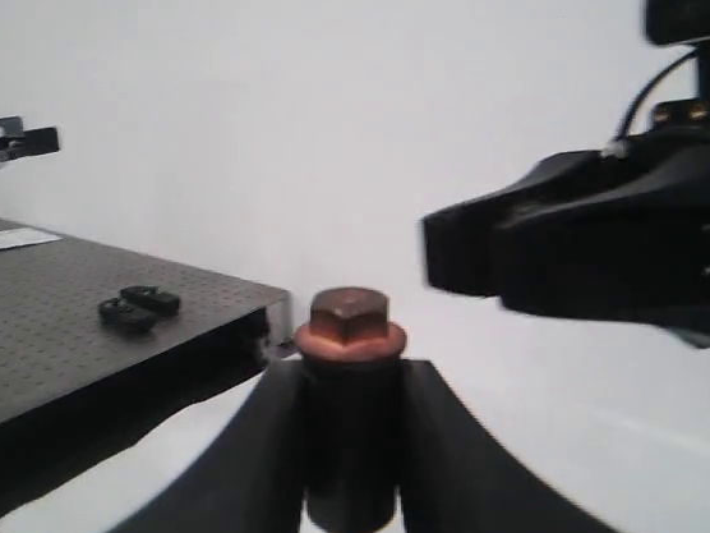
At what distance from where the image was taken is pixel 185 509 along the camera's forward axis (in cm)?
7.1

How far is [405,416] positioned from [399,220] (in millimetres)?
736

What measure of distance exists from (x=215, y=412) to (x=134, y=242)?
1.658 feet

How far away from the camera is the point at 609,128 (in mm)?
669

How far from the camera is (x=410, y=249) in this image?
835mm

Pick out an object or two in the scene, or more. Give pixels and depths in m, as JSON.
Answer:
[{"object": "bolt", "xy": [350, 325], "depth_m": 0.105}, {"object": "sleeve", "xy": [350, 431], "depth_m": 0.106}]

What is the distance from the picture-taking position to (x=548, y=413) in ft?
2.485

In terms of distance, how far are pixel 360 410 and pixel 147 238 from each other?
1.079 m

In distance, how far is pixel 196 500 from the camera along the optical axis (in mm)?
73

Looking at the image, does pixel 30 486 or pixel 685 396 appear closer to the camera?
pixel 30 486

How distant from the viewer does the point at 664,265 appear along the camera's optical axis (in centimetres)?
13.5

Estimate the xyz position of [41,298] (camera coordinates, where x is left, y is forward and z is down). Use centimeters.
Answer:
(45.9, 92.5, 4.6)

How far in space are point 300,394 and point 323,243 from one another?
809 mm

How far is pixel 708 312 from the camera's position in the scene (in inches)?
5.78

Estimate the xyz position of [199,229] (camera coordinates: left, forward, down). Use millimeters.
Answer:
(257, 1039, -62)

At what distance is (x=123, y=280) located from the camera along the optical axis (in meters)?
1.006

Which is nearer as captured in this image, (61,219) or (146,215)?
(146,215)

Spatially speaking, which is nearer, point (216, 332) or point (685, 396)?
point (685, 396)
